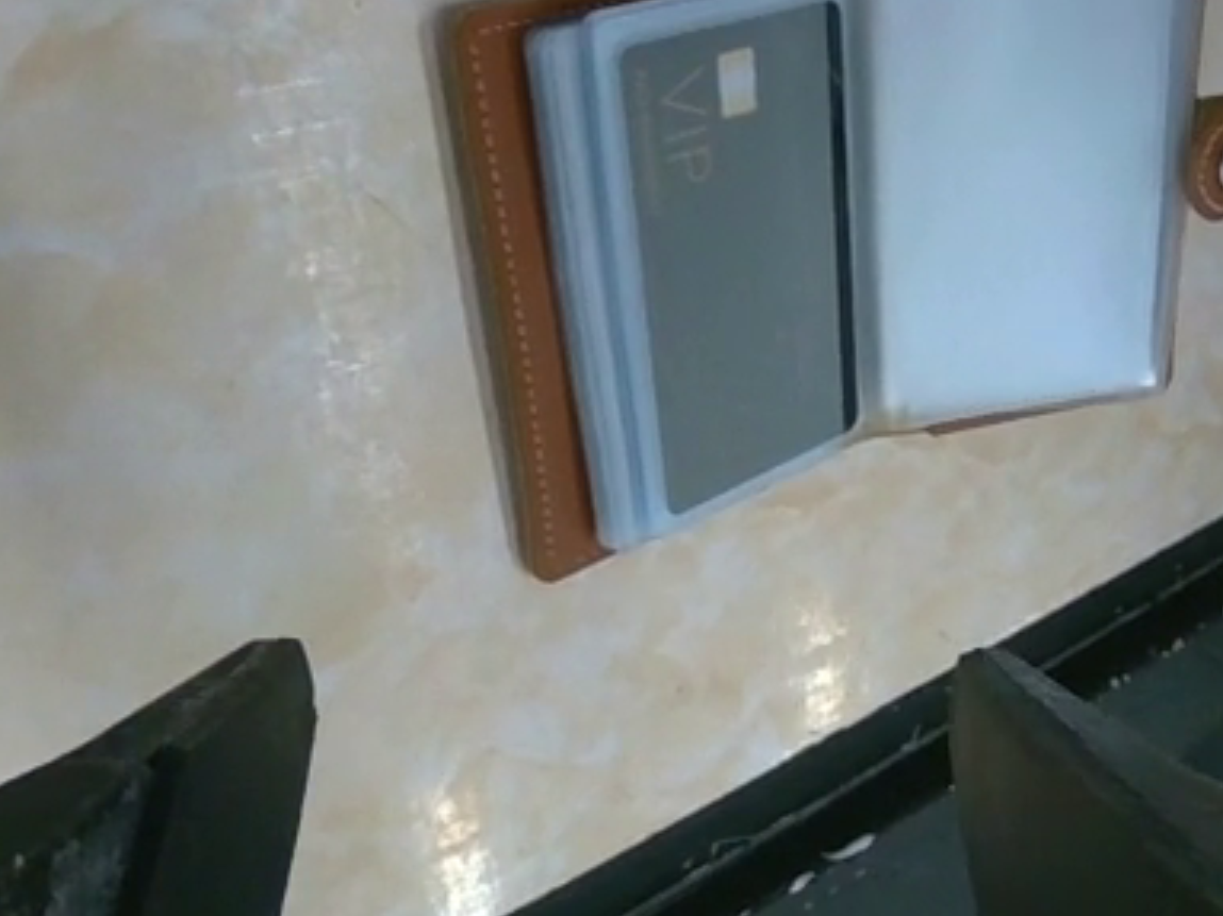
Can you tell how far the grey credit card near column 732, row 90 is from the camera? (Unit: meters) 0.241 m
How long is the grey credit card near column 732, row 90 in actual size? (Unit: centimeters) 8.4 cm
